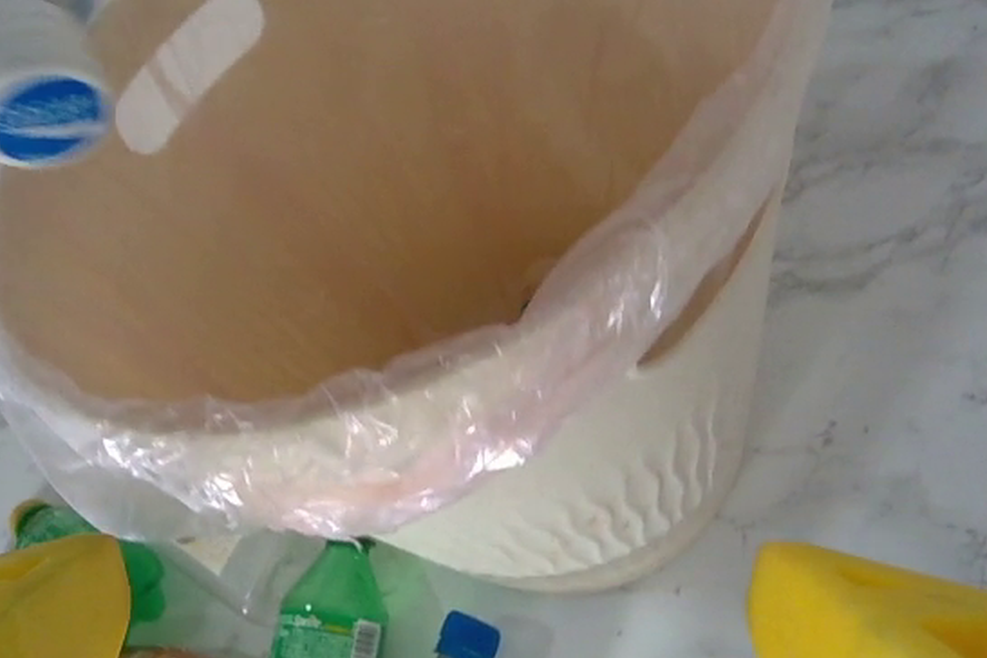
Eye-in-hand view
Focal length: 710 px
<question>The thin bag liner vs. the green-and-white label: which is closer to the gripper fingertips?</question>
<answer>the thin bag liner</answer>
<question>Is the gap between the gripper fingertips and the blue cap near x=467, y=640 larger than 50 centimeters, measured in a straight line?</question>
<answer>nope</answer>
